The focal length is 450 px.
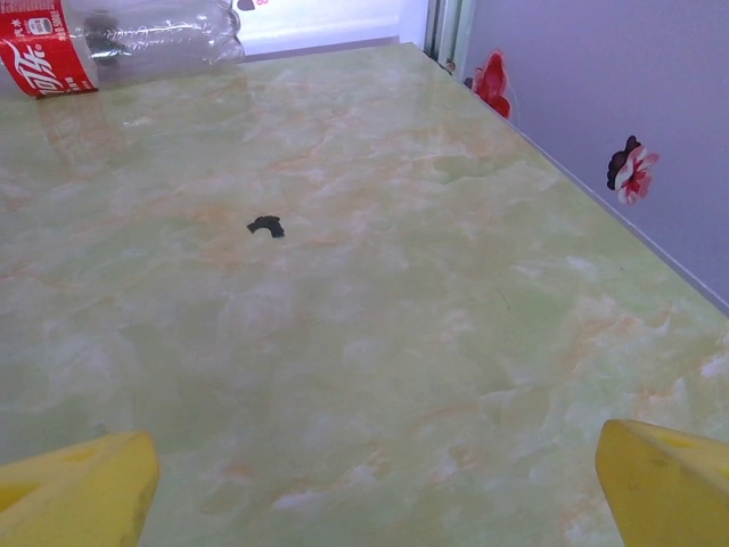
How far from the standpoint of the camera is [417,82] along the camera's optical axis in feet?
1.204

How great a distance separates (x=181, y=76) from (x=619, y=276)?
0.357m

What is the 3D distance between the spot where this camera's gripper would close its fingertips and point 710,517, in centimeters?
5.6

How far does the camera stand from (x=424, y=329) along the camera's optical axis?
0.647ft

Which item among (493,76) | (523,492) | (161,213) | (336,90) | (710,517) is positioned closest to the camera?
(710,517)

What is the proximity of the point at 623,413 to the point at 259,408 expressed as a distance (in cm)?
14.2

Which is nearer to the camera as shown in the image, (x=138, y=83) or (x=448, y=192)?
(x=448, y=192)

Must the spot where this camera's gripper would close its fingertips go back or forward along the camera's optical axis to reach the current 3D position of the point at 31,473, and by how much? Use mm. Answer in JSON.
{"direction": "back", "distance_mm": 20}

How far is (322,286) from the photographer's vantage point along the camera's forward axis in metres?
0.213

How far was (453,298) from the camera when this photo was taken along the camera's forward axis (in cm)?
21.0

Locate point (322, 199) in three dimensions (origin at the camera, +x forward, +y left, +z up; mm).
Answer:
(258, 26, 43)

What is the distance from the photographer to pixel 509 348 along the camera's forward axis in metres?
0.191

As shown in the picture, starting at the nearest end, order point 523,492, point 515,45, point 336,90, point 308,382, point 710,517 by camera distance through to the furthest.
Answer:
point 710,517
point 523,492
point 308,382
point 336,90
point 515,45

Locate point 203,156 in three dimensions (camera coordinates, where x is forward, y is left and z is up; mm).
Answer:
(286, 106, 76)

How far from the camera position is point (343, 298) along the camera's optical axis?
0.684ft

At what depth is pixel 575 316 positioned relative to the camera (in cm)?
20.4

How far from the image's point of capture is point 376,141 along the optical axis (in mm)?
303

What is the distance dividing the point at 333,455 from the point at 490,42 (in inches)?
16.16

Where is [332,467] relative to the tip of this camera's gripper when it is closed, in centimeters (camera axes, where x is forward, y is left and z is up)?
(6.3, 1.4, -3.2)

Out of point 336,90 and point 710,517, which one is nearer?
point 710,517

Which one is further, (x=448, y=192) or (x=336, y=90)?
(x=336, y=90)

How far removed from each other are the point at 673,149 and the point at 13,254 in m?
0.388

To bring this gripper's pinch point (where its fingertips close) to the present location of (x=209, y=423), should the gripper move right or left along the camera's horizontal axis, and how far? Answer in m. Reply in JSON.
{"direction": "left", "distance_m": 0.061}

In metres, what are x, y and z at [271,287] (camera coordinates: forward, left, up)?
(0.212, 0.046, -0.006)

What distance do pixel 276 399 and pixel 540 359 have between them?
111 mm

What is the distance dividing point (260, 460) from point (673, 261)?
0.964 ft

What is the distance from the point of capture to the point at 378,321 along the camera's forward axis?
0.200 meters
